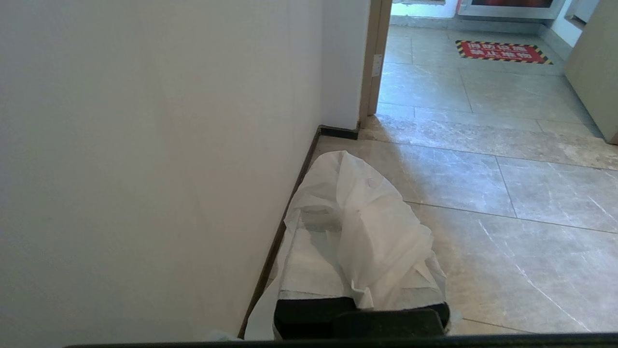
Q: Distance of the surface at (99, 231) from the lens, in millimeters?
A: 308 mm
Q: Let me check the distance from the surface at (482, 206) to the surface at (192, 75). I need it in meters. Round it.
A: 1.07 m
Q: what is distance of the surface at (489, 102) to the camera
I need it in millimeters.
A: 1708 mm
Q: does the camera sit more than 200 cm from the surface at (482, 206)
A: no
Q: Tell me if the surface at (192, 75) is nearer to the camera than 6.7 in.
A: no
